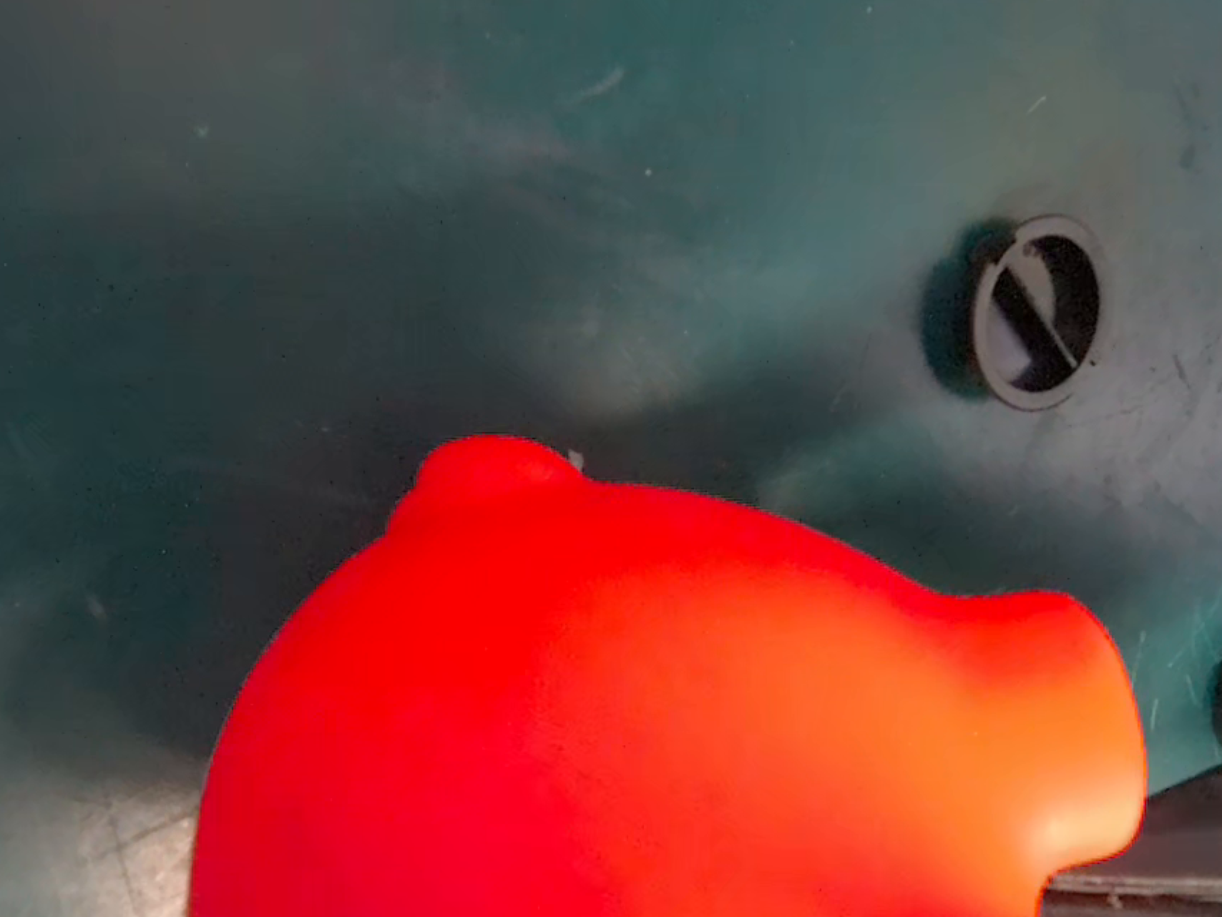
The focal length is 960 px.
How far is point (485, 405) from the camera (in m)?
0.155
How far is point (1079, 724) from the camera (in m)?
0.101
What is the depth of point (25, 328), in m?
0.129
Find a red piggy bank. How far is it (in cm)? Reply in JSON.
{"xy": [656, 797], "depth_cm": 8.9}
